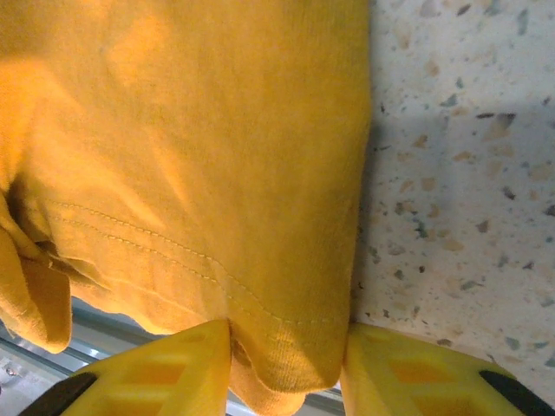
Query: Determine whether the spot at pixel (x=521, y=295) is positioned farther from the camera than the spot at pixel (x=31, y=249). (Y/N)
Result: N.
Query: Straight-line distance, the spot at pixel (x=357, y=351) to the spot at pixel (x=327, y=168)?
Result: 1.6 inches.
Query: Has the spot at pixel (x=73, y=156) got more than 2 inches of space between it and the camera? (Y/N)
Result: Y.
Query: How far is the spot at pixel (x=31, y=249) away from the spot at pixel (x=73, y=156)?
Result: 2.2 inches.
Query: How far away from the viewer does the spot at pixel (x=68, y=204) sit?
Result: 4.5 inches.
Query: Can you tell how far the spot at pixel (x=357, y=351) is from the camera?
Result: 2.9 inches.
